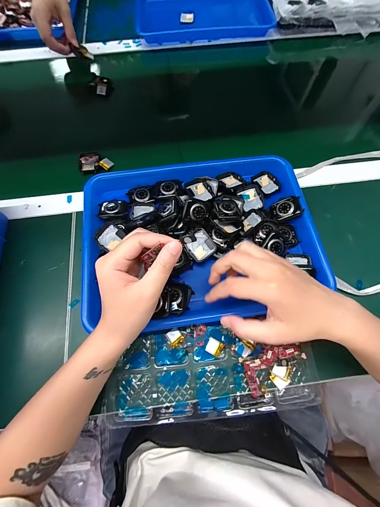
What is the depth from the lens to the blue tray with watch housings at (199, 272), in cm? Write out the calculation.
Edges: (81, 286), (328, 257)
Real span across the view ≈ 37.0 cm
Span in the image = √((328 - 81)² + (286 - 257)²) = 249 px
Focal length ≈ 240 px
Distance from the camera = focal length × real span / span in the image = 240 × 37.0 / 249 = 35.7 cm
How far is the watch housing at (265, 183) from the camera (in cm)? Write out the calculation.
Edges: (258, 174), (276, 191)
Real span across the view ≈ 4.1 cm
Span in the image = √((276 - 258)² + (191 - 174)²) = 25 px
Distance from the camera = focal length × real span / span in the image = 240 × 4.1 / 25 = 39.4 cm
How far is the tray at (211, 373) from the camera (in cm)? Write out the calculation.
Edges: (104, 386), (315, 364)
Real span across the view ≈ 26.9 cm
Span in the image = √((315 - 104)² + (386 - 364)²) = 212 px
Distance from the camera = focal length × real span / span in the image = 240 × 26.9 / 212 = 30.5 cm
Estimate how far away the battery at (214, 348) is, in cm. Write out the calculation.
Edges: (206, 344), (222, 352)
Real span across the view ≈ 2.3 cm
Span in the image = √((222 - 206)² + (352 - 344)²) = 18 px
Distance from the camera = focal length × real span / span in the image = 240 × 2.3 / 18 = 30.7 cm
